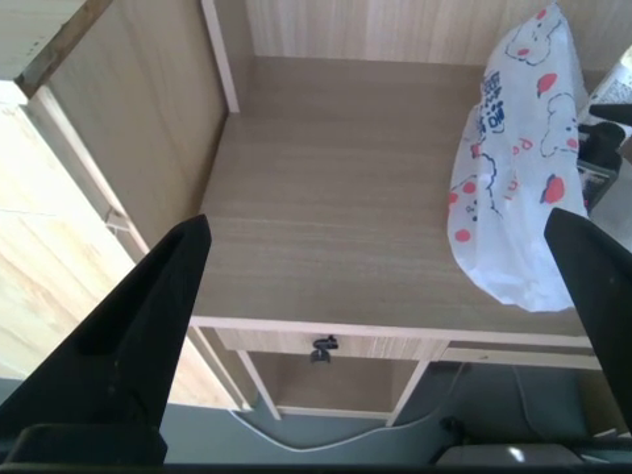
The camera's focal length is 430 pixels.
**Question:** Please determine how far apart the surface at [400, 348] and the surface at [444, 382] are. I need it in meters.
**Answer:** ~0.649 m

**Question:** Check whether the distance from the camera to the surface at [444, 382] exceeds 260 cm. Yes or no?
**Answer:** no

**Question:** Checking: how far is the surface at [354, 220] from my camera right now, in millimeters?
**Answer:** It's about 543 mm away.

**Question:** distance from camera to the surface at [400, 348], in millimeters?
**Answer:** The surface at [400, 348] sits about 551 mm away.

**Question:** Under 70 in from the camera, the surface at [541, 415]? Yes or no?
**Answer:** yes

